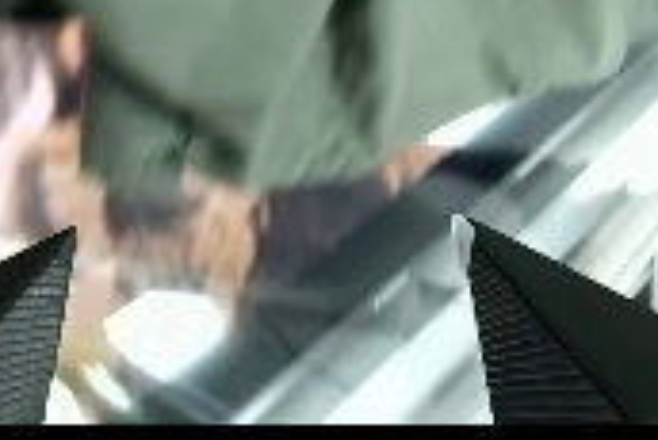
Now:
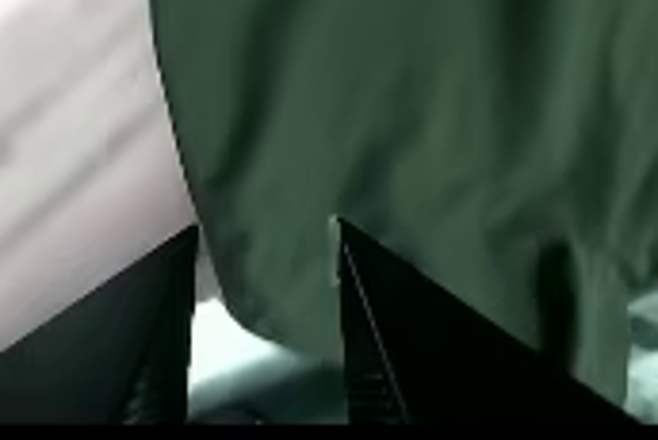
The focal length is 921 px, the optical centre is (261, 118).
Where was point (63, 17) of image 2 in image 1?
out of view
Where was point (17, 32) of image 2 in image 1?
out of view
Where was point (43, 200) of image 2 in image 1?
out of view
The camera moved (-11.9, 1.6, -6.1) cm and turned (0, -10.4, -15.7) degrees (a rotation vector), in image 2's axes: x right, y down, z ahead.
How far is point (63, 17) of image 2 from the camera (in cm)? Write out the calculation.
Match in image 1: out of view, so can't triangulate
Depth ~ 28.3 cm
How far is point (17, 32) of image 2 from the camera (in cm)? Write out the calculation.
Match in image 1: out of view, so can't triangulate
Depth ~ 27.8 cm
